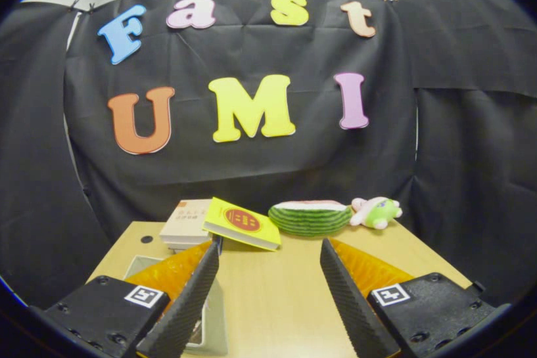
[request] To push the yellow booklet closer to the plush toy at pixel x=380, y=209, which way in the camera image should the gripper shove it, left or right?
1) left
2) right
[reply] 2
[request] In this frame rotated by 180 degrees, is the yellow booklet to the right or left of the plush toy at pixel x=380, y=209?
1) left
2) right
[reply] 2
